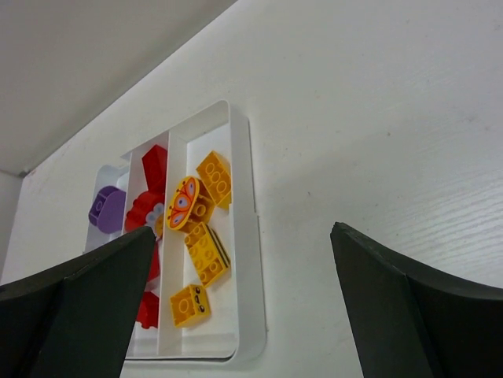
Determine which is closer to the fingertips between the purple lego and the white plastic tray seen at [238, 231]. The white plastic tray.
